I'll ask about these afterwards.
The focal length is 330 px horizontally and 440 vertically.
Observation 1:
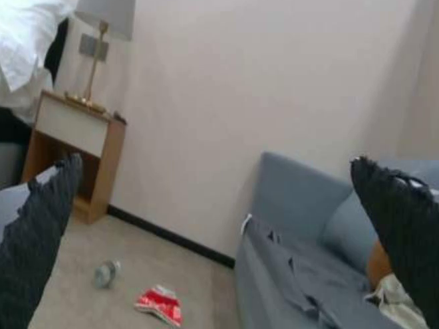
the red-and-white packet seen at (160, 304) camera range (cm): 114
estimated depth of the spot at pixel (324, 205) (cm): 185
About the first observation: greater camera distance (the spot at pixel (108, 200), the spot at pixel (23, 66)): spot at pixel (108, 200)
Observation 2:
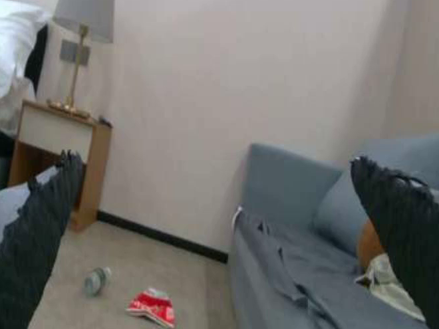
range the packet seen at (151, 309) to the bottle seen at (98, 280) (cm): 21
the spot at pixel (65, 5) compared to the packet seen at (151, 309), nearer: packet seen at (151, 309)
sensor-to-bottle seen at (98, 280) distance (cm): 112
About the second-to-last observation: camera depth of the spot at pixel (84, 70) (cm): 199
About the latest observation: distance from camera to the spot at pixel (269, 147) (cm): 191
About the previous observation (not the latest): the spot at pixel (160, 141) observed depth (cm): 200
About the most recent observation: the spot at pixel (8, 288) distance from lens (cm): 7
